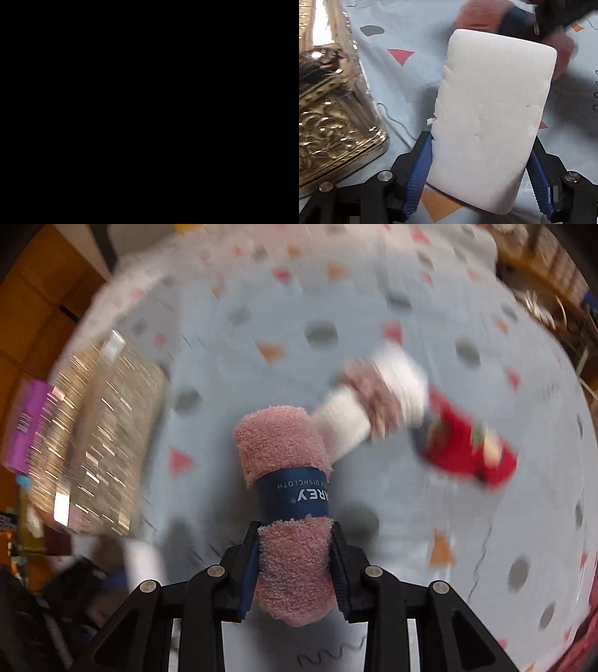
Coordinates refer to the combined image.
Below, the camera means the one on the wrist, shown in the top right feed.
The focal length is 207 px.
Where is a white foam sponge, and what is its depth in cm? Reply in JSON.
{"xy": [496, 112], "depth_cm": 10.4}
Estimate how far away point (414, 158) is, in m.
0.09
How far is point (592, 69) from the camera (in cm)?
20.9
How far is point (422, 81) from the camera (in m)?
0.18
